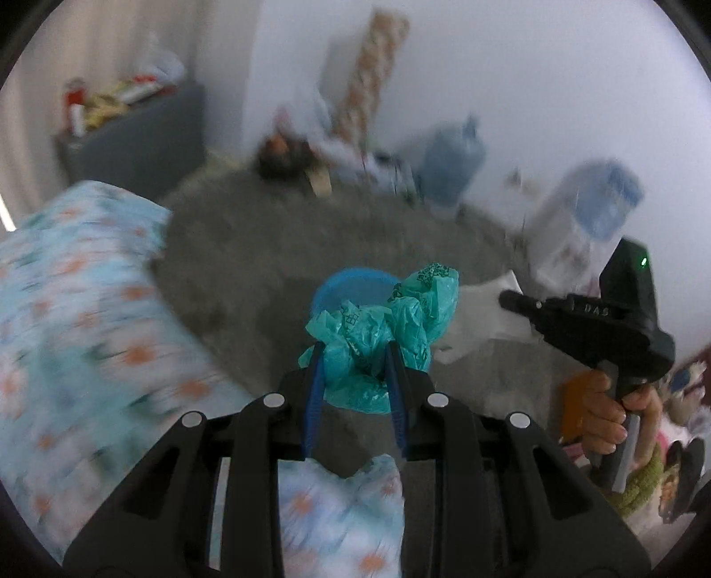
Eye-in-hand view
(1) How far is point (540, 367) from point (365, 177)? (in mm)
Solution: It's about 1091 millimeters.
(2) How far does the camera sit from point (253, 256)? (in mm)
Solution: It's roughly 805 millimeters from the lens.
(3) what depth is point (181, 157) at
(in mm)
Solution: About 819 millimeters from the camera.
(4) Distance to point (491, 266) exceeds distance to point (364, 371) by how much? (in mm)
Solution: Point (491, 266) sits 990 millimeters further back.
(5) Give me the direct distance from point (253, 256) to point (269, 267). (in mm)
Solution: Just about 69 millimeters.
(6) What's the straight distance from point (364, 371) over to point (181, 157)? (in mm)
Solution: Around 1111 millimeters.
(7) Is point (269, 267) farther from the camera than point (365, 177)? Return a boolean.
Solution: False
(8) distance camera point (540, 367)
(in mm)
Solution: 876 millimeters, roughly.
